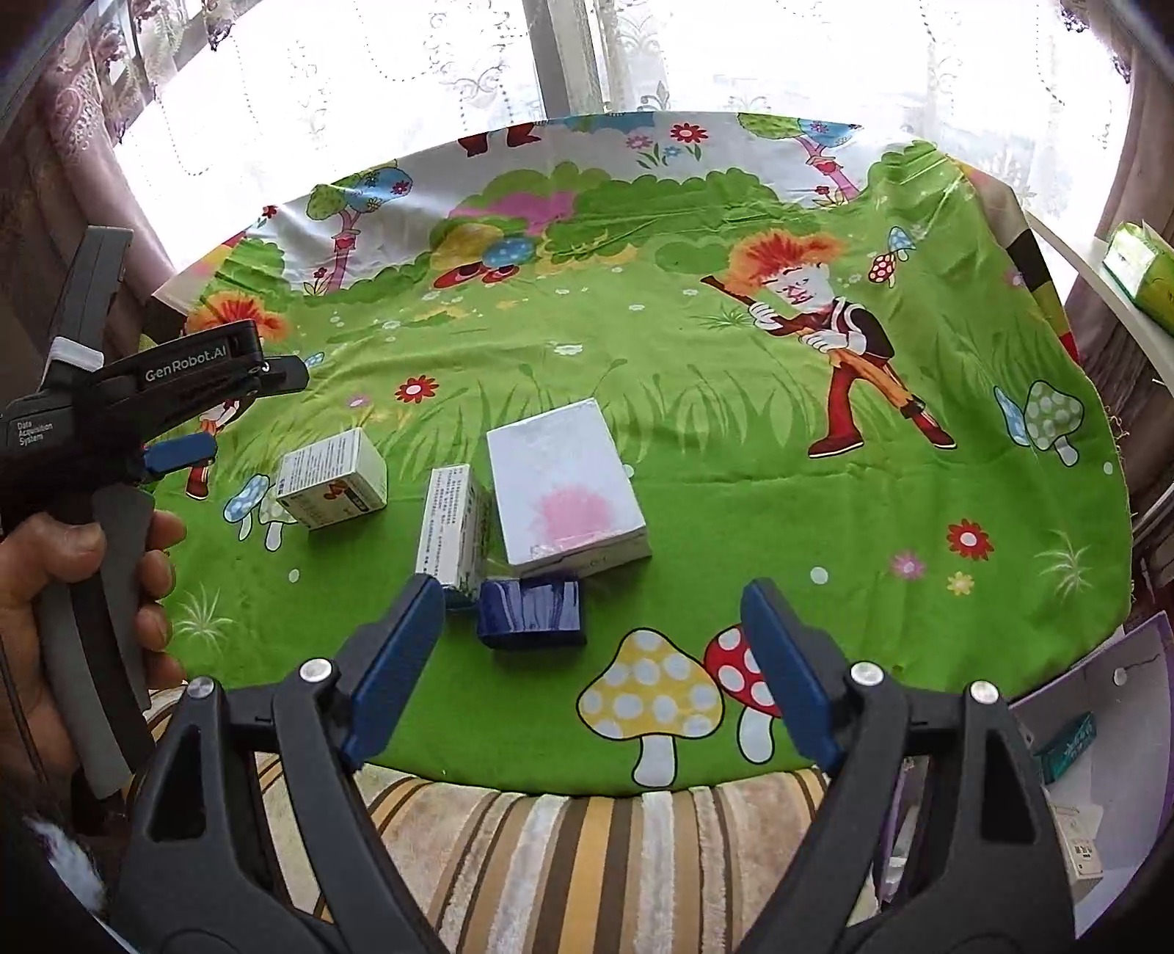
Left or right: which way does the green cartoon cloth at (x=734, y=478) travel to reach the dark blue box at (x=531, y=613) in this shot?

left

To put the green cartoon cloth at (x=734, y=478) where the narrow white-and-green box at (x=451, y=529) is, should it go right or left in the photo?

left

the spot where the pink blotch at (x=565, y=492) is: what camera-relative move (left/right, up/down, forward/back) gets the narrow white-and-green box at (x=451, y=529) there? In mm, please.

57 millimetres right; 19 millimetres up; 2 millimetres forward

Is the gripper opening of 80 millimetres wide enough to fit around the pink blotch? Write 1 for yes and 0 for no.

1

